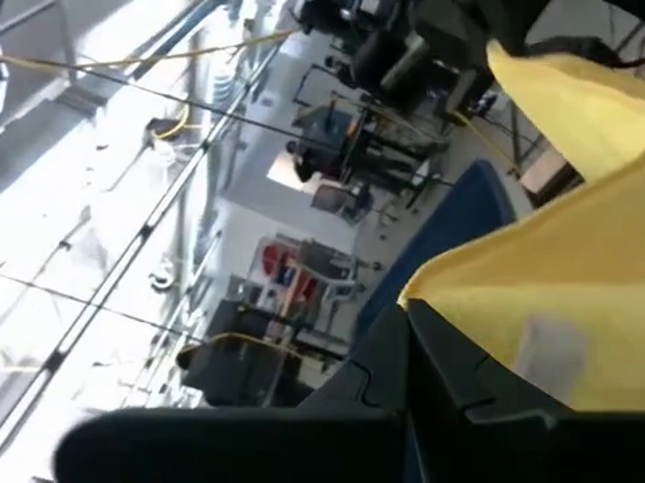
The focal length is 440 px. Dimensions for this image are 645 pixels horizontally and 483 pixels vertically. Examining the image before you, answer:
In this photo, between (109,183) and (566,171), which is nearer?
(566,171)

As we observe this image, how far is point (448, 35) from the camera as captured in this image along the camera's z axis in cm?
28.8

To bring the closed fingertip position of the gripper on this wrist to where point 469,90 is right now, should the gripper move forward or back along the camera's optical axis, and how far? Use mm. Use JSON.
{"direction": "forward", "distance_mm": 841}

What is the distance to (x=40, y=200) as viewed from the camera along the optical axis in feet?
9.979

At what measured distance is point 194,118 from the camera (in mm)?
4320

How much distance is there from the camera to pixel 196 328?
4306 millimetres

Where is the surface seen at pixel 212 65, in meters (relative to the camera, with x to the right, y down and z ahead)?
(-1.068, -1.747, 4.446)

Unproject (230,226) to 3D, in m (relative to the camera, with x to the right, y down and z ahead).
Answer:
(-0.910, -0.154, 4.502)

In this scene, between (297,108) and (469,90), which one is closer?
(469,90)

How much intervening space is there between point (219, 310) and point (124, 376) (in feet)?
5.943

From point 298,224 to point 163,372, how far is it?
1831mm

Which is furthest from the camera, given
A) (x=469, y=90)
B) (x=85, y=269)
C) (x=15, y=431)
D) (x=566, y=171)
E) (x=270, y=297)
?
(x=270, y=297)

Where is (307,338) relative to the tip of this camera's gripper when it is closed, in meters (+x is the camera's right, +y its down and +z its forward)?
(-0.109, 0.575, 2.570)

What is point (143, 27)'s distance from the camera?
3.496 meters

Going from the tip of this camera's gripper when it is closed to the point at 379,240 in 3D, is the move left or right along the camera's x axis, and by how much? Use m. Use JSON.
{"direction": "right", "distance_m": 0.551}

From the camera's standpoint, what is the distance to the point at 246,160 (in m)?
4.669

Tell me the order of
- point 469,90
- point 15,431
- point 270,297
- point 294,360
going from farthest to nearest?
point 270,297, point 15,431, point 294,360, point 469,90

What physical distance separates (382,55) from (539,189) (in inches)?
18.81

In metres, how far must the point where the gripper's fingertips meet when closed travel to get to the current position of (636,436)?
0.076

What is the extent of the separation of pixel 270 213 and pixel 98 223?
4.993 feet

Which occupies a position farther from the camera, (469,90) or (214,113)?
(214,113)

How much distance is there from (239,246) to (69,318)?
1577mm

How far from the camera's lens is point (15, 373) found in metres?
3.048

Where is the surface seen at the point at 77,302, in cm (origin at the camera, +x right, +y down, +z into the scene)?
(-179.8, 45.4, 339.8)

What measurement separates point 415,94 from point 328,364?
90.76 inches

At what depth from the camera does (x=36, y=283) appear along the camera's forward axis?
3124 mm

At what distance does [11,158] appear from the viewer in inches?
109.40
